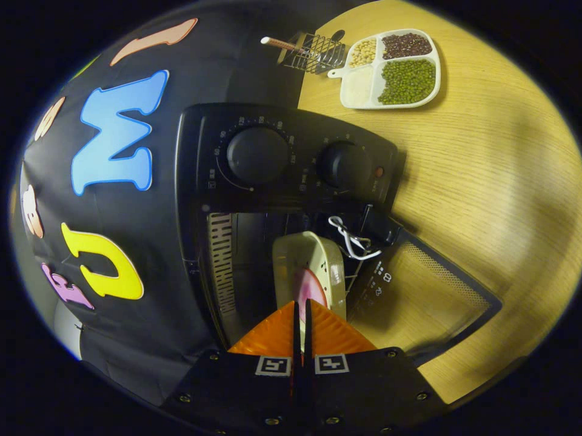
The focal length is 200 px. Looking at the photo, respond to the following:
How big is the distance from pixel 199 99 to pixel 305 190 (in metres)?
0.375

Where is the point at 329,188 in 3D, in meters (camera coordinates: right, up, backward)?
(0.028, 0.025, -0.137)

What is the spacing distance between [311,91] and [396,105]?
0.254m

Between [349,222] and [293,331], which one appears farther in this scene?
[349,222]

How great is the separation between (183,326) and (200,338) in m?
0.086

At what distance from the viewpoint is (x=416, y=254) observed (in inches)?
4.61

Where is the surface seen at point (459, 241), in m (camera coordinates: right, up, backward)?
(0.137, -0.021, -0.112)

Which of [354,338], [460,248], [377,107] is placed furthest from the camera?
[377,107]

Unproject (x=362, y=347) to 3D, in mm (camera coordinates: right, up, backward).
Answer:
(35, -73, -71)

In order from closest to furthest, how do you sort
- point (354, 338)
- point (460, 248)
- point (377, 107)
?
point (354, 338), point (460, 248), point (377, 107)

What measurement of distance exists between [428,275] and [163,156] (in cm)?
50.5

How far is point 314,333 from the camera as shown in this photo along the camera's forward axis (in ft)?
0.291

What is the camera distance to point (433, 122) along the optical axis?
0.120 m

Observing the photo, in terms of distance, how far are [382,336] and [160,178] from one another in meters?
0.516

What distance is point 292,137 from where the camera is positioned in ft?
0.367

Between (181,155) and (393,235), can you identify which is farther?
(393,235)

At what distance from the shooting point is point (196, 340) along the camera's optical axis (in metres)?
0.525

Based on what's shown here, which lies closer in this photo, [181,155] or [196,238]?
[181,155]

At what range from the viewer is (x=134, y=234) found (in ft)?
1.220

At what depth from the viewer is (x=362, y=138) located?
0.425 ft

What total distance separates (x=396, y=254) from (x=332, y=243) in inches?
2.13

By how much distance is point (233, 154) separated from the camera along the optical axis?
0.096 meters

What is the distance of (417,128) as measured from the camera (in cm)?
13.9
